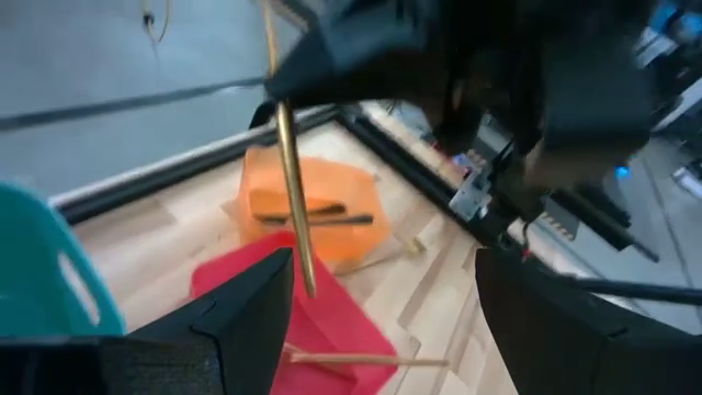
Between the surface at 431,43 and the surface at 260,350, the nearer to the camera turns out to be the surface at 260,350.
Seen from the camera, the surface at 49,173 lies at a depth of 1263 mm.
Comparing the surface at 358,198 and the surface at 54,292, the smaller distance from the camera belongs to the surface at 54,292.
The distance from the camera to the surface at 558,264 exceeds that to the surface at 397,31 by 576 mm.
